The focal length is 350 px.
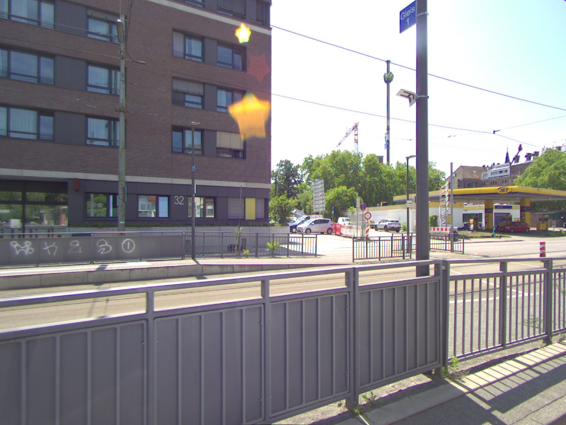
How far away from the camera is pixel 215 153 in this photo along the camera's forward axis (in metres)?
23.2

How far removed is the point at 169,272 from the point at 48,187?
14.9m

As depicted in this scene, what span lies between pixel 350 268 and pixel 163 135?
15107mm

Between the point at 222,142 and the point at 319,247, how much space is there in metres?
9.71

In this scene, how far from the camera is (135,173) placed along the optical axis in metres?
20.5

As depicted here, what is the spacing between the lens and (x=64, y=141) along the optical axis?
61.7ft

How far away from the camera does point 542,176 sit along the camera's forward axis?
260ft

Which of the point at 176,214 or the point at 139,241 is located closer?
the point at 139,241

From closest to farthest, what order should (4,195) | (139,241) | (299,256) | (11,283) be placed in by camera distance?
(11,283) → (139,241) → (299,256) → (4,195)

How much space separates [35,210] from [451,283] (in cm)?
2163

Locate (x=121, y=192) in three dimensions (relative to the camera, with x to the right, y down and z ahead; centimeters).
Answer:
(-802, -97, 1726)

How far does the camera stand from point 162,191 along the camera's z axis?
21.4 meters

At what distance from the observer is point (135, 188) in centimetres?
2055

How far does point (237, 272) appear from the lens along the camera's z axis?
1031 centimetres

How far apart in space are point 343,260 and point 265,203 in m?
12.5

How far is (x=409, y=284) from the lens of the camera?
333 inches

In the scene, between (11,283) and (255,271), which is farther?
(255,271)

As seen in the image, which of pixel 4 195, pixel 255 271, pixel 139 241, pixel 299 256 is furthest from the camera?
pixel 4 195

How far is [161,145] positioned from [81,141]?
166 inches

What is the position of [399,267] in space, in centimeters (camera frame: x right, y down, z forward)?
(380, 171, 1131)

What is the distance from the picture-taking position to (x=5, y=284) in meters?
8.16

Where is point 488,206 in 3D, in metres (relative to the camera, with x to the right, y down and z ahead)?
(34.60, -0.93, 58.77)

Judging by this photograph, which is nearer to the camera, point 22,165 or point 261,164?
point 22,165
